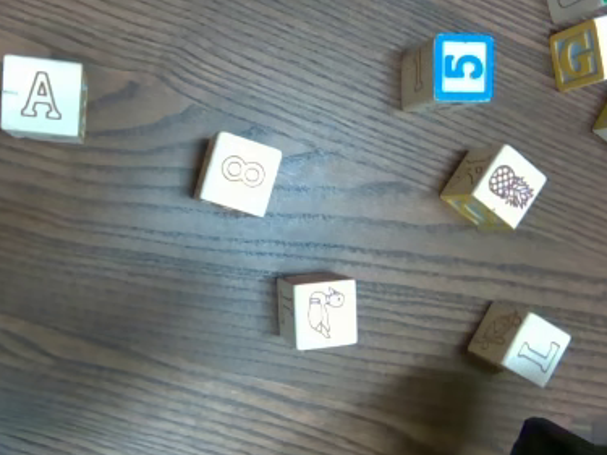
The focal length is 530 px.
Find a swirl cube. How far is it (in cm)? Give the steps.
Location: (240, 174)
Opposite edges: (203, 163), (274, 184)
Size in the image = √((274 - 203)² + (184 - 163)²) = 74 px
Physical size ≈ 3.2 cm
Distance = focal length × physical size / size in the image = 530 × 3.2 / 74 = 22.9 cm
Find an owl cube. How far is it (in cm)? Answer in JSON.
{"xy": [318, 313], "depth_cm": 23.9}
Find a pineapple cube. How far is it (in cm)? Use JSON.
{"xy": [494, 188], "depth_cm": 25.0}
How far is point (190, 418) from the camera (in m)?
0.264
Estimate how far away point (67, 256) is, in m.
0.245
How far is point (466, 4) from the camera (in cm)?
27.1
